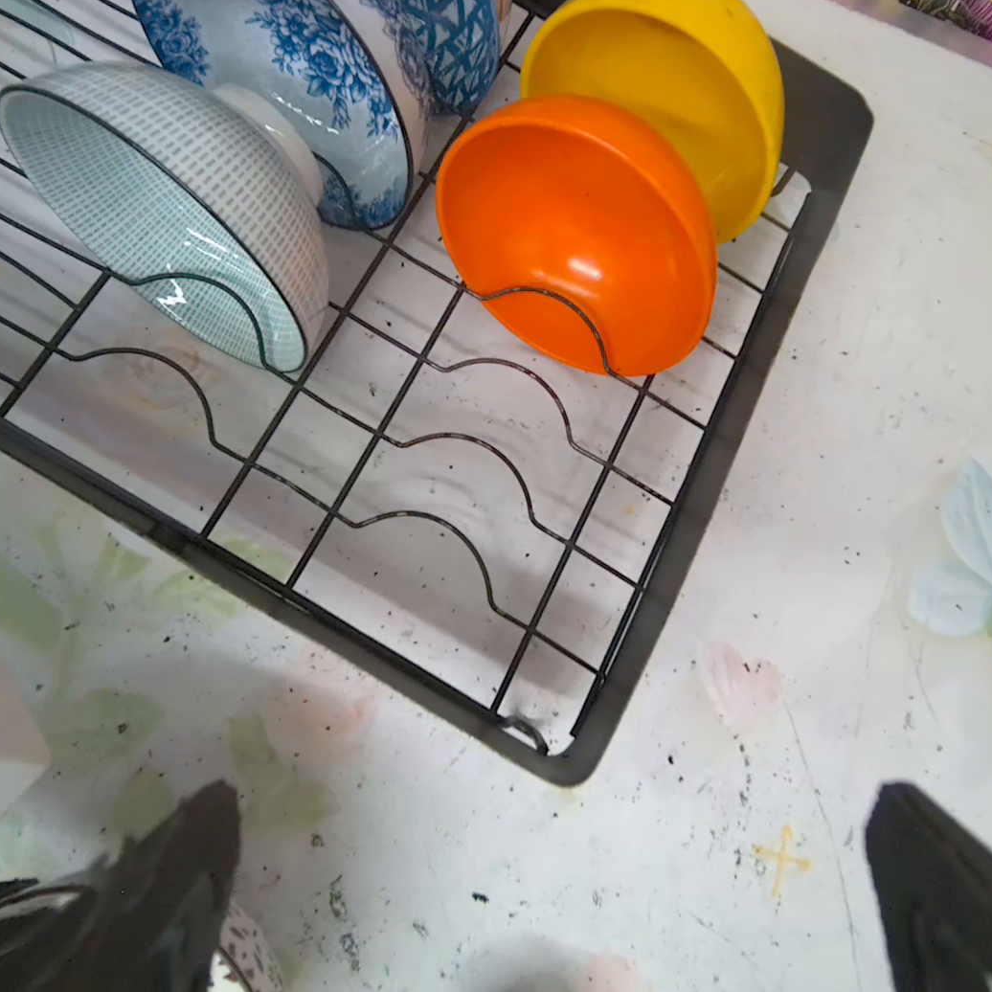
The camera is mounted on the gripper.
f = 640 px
Which half of the photo should I crop off to keep the plain yellow bowl at x=653, y=42, left or right?

left

If a hook dragged the plain yellow bowl at x=653, y=42 horizontally until it reached the nearer side edge of the picture, would it move right or left?

right

